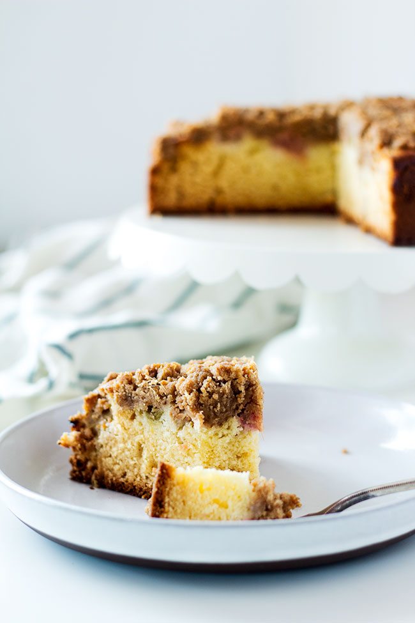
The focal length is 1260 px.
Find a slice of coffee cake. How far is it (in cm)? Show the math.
Location: (167, 423)
Opposite edges: (62, 445), (261, 399)
Size in pixels = sqrt((261 - 62)^2 + (445 - 399)^2) = 204 px
True size: about 9.5 cm
Depth = focal length * true size / size in pixels = 1260 * 9.5 / 204 = 58.7 cm
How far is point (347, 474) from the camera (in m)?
0.61
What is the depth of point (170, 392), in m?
0.58
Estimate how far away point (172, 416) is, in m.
0.58
